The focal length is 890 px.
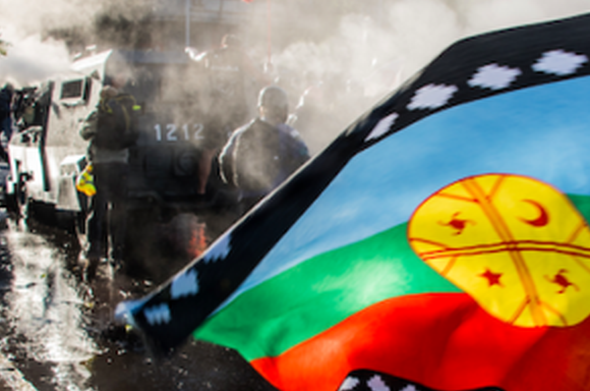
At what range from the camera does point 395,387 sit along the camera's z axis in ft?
6.12

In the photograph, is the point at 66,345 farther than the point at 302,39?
No

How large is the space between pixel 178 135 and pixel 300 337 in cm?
1093

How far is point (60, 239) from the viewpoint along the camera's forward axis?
486 inches

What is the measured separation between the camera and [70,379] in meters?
6.13

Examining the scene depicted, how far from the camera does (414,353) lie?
1.85 meters

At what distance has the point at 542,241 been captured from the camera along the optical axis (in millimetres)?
1681

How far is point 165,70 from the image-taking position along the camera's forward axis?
12.7 meters

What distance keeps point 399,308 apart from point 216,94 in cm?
1135

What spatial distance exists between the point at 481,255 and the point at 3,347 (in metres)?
5.78

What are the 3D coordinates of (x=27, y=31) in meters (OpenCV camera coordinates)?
(-4.16, -2.55, 14.58)

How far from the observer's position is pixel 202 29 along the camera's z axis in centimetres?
5330

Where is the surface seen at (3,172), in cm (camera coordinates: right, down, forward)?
(-640, -49, 2032)

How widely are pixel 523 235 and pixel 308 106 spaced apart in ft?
48.7

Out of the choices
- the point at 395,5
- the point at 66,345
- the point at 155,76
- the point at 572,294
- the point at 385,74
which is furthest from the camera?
the point at 395,5

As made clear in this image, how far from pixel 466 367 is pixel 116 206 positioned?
8.57 meters

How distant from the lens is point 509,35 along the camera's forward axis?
196 cm

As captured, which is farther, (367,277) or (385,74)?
(385,74)

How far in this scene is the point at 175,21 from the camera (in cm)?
5434

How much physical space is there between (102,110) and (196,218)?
3.63 metres

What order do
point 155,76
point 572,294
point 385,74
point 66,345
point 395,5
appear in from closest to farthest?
1. point 572,294
2. point 66,345
3. point 155,76
4. point 385,74
5. point 395,5

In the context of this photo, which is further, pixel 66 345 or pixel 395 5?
pixel 395 5

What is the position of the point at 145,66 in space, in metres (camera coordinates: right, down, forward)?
(-2.02, -1.75, 12.52)
